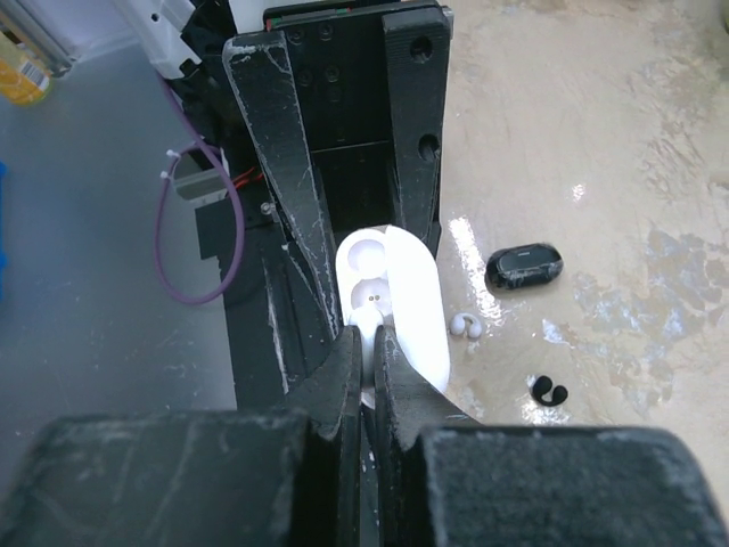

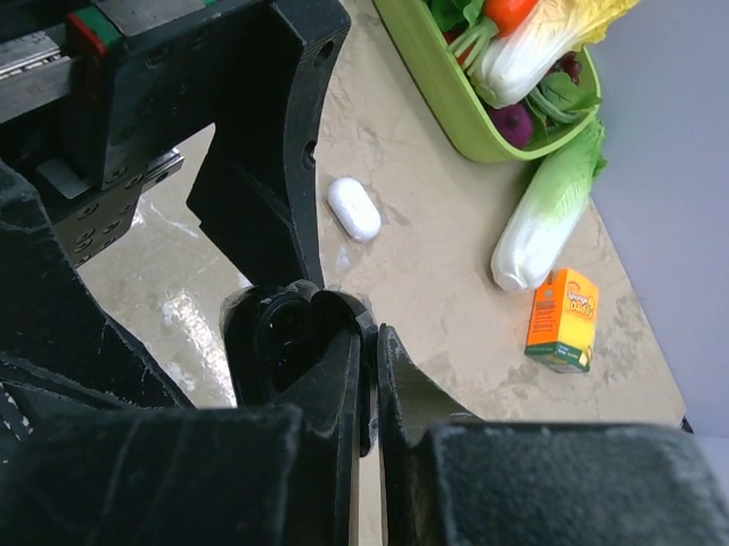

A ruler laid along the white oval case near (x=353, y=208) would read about 6.9 centimeters.
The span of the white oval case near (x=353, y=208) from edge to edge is 4.1 centimeters.
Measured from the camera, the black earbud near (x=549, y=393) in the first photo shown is 37.6 centimeters away.
